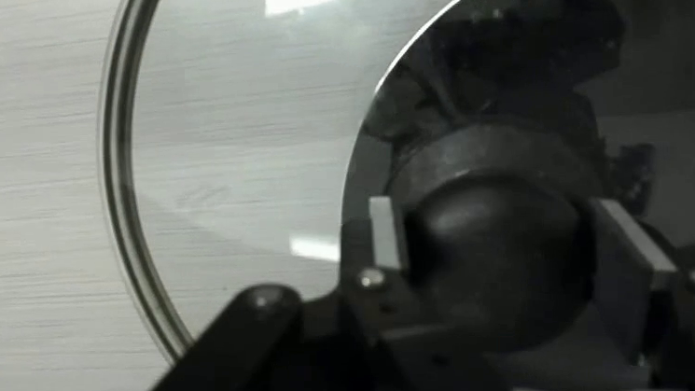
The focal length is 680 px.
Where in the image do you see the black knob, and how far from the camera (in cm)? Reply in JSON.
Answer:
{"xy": [499, 267], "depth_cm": 15.3}

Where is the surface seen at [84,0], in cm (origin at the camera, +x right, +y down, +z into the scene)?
(-16.0, -11.9, 41.6)

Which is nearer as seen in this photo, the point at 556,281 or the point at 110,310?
the point at 556,281

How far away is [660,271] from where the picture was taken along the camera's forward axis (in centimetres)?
13.1

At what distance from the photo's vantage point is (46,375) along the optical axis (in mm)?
492

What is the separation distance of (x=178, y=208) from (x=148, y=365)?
11.5 cm

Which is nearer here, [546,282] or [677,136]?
[546,282]

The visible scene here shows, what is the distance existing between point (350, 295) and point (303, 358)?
14 millimetres

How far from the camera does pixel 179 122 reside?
42.0cm

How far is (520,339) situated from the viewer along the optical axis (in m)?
0.156

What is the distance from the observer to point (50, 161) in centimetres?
44.8

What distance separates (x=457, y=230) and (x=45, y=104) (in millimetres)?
365

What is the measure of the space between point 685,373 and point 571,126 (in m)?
0.097

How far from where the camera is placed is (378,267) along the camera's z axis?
133 millimetres

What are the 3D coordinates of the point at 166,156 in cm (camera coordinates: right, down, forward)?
(-11.2, -2.5, 42.8)

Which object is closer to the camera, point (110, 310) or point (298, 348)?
point (298, 348)

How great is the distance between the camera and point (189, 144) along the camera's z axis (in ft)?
1.385

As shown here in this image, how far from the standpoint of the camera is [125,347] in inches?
18.54
